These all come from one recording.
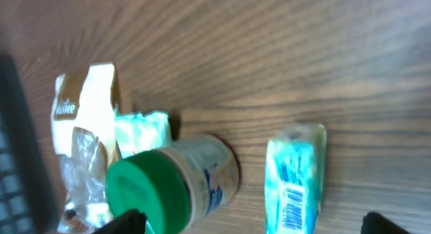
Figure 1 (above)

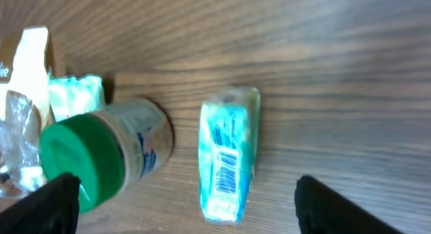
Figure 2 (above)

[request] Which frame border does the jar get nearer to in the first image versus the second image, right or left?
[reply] right
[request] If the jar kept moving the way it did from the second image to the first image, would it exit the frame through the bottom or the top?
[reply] the bottom
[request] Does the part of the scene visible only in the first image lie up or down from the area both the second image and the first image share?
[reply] up
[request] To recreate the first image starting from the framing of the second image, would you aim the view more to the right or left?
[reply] left
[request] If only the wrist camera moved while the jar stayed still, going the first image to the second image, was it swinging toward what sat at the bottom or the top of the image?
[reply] the bottom
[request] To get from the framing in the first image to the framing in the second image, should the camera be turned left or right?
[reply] right
